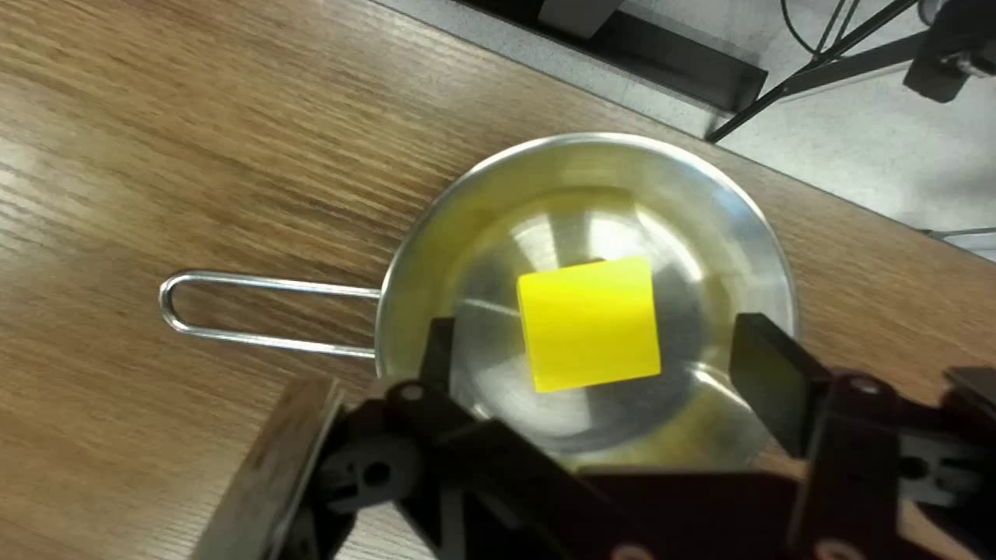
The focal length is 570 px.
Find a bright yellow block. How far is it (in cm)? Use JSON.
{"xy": [586, 302], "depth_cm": 17.9}
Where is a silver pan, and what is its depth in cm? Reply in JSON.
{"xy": [582, 197], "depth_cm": 18.7}
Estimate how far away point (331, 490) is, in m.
0.11
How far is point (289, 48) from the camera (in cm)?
18.7
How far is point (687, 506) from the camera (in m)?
0.09
